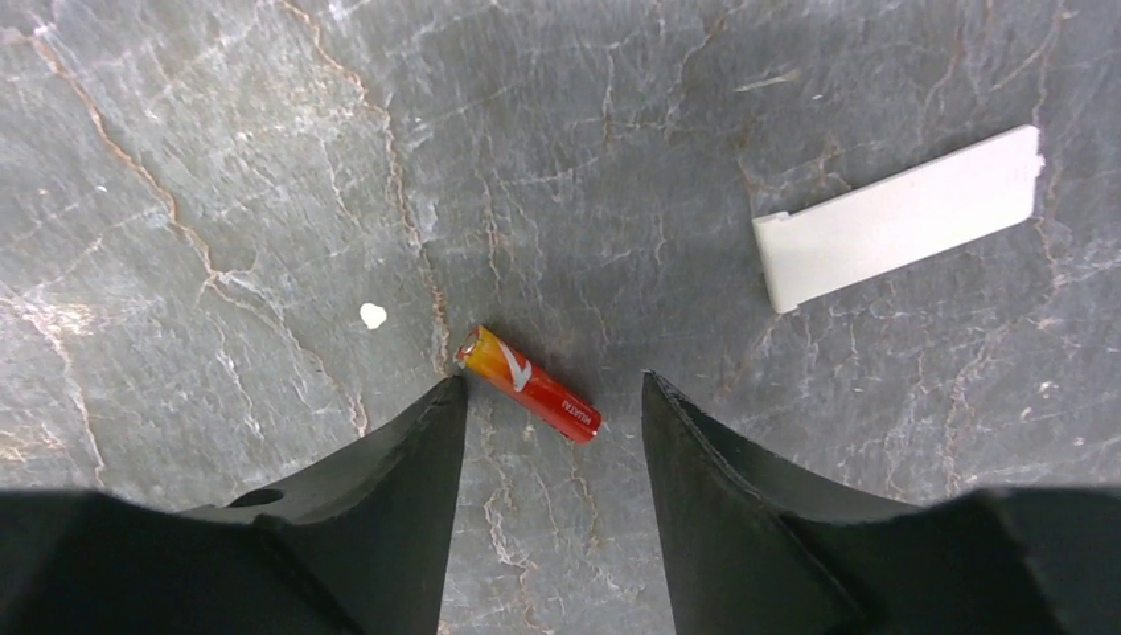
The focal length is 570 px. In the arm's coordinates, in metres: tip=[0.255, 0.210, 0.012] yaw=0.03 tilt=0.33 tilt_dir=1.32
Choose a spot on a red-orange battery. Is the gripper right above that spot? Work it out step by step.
Red-orange battery: at (530, 384)
Spot straight below the gripper: (552, 384)
Error right in the picture: about -0.005 m
Error up in the picture: about 0.003 m
Picture right, in the arm's axes = (cos(yaw), sin(yaw)) = (cos(0.03), sin(0.03)) = (1.000, 0.030)
Picture up, in the arm's axes = (-sin(yaw), cos(yaw)) = (-0.030, 1.000)
Move = error right * picture right + error up * picture up = -0.005 * (1.000, 0.030) + 0.003 * (-0.030, 1.000) = (-0.005, 0.003) m
New position = tip + move = (0.255, 0.210) + (-0.005, 0.003) = (0.250, 0.213) m
Distance to move = sqrt((-0.005)^2 + 0.003^2) = 0.006 m
Lined up (within 0.02 m)? 0.006 < 0.02, so yes
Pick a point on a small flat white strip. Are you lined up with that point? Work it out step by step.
Small flat white strip: at (899, 218)
Spot straight below the gripper: (552, 384)
Error right in the picture: about 0.081 m
Error up in the picture: about 0.044 m
Picture right, in the arm's axes = (cos(yaw), sin(yaw)) = (cos(0.03), sin(0.03)) = (1.000, 0.030)
Picture up, in the arm's axes = (-sin(yaw), cos(yaw)) = (-0.030, 1.000)
Move = error right * picture right + error up * picture up = 0.081 * (1.000, 0.030) + 0.044 * (-0.030, 1.000) = (0.080, 0.046) m
New position = tip + move = (0.255, 0.210) + (0.080, 0.046) = (0.335, 0.256) m
Distance to move = sqrt(0.080^2 + 0.046^2) = 0.092 m
Lined up (within 0.02 m)? 0.092 >= 0.02, so no
